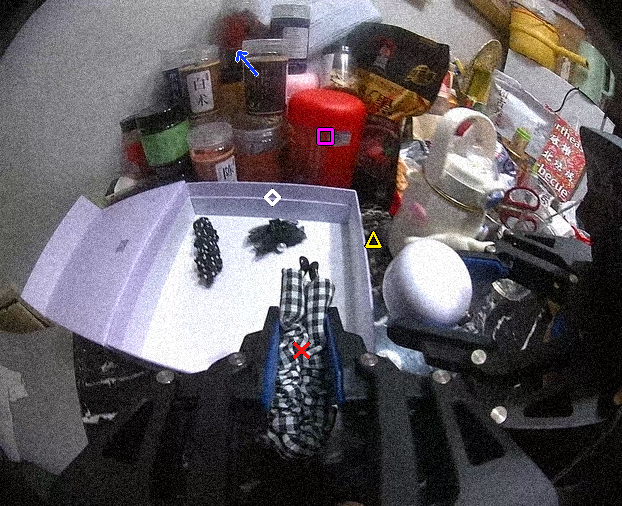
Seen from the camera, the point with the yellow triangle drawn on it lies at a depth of 12.3 inches.
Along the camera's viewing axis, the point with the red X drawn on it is 4.0 inches out.
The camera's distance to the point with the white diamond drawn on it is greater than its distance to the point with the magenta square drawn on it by 1.6 inches.
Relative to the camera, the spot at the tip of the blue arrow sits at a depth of 10.6 inches.
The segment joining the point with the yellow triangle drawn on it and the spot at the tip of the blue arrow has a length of 14.0 inches.
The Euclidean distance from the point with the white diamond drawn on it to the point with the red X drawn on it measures 9.0 inches.
